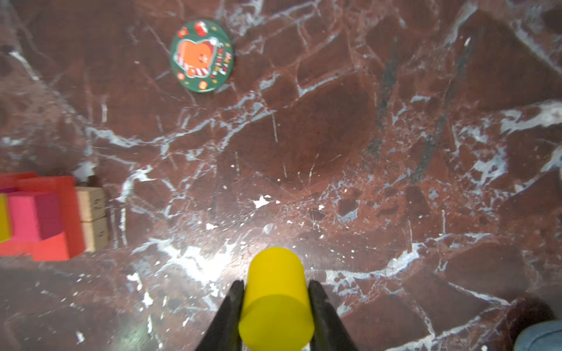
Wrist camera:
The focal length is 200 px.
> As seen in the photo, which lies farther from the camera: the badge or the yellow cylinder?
the badge
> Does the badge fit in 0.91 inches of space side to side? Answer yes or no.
no
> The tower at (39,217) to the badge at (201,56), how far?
6.0 inches
